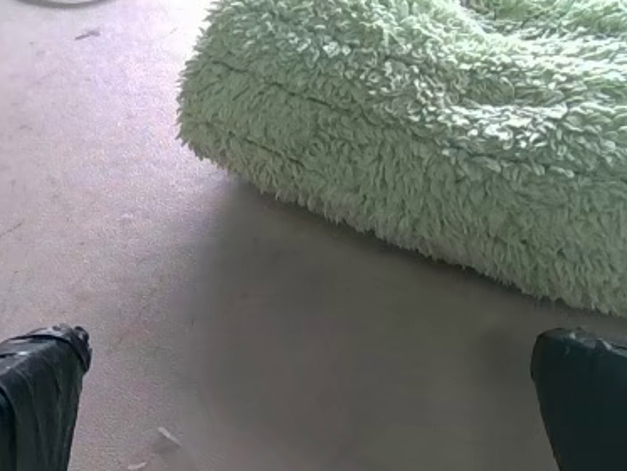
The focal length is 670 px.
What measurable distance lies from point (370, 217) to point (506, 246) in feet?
0.076

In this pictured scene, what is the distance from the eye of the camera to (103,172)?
152 mm

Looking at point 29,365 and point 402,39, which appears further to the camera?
point 402,39

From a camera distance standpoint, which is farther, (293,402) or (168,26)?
(168,26)

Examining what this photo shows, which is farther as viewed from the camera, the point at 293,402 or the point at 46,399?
the point at 293,402

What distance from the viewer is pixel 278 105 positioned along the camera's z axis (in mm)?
115

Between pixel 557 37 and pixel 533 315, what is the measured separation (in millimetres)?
48

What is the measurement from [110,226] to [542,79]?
8.8 centimetres

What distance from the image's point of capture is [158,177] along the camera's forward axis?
0.493 ft

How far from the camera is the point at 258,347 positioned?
11.8 centimetres

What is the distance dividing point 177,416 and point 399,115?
0.061m

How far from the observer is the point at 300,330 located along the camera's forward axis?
12.0cm

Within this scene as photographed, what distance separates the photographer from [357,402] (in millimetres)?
109

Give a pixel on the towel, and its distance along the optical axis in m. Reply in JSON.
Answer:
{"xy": [520, 121], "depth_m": 0.104}

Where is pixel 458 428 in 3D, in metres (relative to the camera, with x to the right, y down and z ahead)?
(0.023, 0.031, 0.106)

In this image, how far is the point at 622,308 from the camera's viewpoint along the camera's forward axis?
10.6 centimetres

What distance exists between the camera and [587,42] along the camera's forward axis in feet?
0.383

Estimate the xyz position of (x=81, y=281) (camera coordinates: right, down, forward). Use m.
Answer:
(-0.047, 0.009, 0.129)
